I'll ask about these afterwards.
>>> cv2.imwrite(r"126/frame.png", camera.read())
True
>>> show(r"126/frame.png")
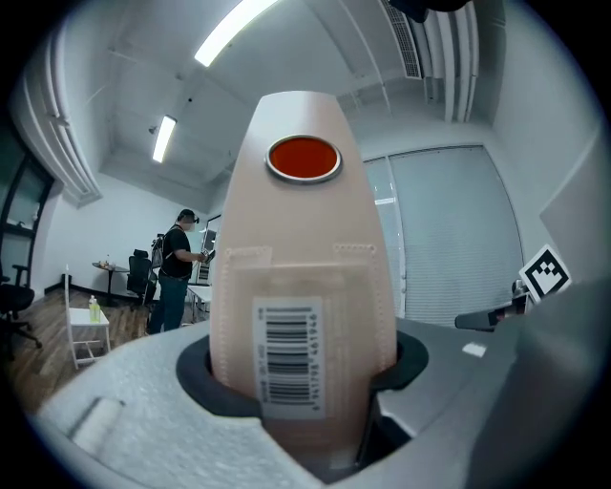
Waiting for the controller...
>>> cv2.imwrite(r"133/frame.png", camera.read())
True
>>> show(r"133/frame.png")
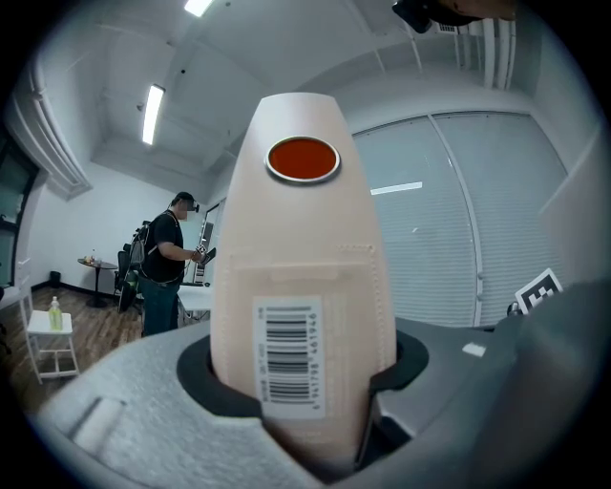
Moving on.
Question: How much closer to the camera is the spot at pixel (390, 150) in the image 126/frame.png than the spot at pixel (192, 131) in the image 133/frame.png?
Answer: 2.3 feet

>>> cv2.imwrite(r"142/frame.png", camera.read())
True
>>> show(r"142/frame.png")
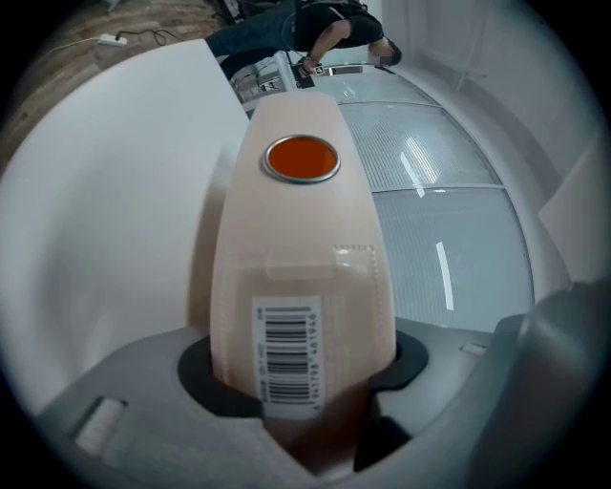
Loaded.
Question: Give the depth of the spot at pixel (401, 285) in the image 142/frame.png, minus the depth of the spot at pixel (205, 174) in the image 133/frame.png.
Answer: -8.9 feet

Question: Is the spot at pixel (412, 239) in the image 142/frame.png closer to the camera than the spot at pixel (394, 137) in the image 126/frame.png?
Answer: yes

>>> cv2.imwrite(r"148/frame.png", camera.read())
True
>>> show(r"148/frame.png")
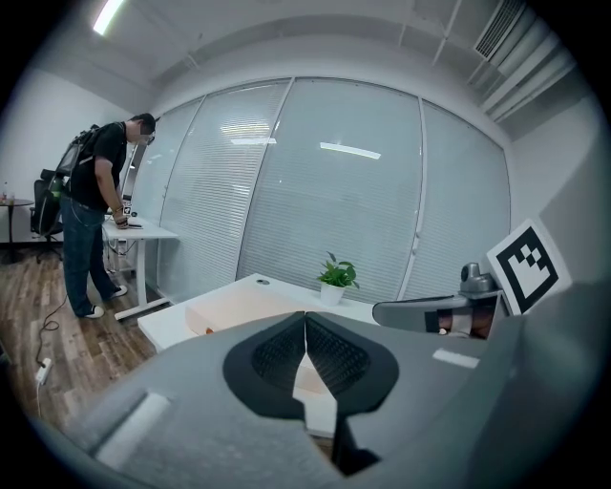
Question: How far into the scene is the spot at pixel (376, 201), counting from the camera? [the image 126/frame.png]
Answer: 4.1 feet

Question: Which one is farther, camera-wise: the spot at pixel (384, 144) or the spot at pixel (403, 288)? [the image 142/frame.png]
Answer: the spot at pixel (384, 144)

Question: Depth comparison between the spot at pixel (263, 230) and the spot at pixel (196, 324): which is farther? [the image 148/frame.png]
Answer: the spot at pixel (263, 230)

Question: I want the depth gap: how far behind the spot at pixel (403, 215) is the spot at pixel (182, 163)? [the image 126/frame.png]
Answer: 5.5 feet

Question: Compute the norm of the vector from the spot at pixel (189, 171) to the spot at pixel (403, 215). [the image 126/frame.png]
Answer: 15.8 feet

